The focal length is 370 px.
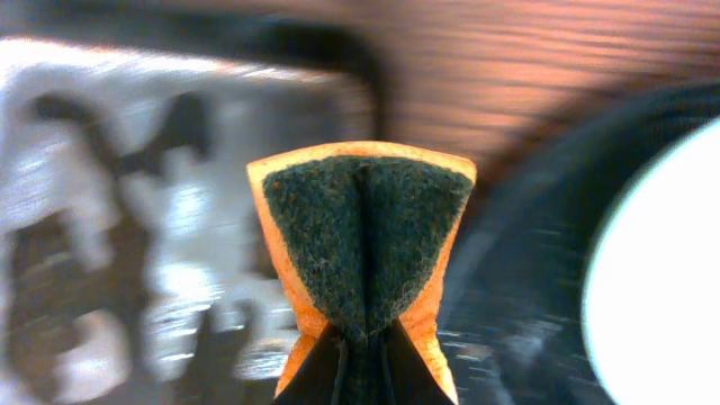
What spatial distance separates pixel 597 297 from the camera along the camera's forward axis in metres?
0.19

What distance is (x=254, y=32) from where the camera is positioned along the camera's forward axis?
16.9cm

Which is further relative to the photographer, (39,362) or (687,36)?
(687,36)

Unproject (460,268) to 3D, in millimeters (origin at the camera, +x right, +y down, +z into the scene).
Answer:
(46, 31, 173)

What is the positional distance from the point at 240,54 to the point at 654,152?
0.21 meters

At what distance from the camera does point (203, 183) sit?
0.545ft

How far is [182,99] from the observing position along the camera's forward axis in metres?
0.16

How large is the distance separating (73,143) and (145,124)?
3.2 cm

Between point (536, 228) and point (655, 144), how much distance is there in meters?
0.07

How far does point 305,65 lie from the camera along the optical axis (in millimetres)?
172

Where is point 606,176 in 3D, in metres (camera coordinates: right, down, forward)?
(0.123, -0.014, 0.183)

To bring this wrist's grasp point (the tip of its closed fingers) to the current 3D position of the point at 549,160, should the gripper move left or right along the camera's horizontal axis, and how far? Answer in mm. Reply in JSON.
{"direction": "right", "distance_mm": 87}

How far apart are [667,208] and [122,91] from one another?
0.881 ft

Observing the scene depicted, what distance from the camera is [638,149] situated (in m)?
0.18

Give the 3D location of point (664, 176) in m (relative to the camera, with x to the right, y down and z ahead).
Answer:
(0.152, -0.014, 0.182)

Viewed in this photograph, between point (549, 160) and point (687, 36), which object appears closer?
point (549, 160)

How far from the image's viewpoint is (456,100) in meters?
0.18

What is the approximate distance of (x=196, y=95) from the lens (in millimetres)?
165

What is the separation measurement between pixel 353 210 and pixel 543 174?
126 mm

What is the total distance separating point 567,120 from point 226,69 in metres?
0.17

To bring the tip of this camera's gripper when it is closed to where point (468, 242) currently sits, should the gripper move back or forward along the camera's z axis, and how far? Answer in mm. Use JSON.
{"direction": "forward", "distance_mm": 71}

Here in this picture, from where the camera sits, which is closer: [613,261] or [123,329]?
[123,329]

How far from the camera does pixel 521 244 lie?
0.598ft

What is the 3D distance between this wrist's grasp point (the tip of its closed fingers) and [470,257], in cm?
9.4

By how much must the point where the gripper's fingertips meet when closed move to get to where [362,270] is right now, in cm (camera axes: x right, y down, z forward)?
(0.1, -1.8, -1.1)
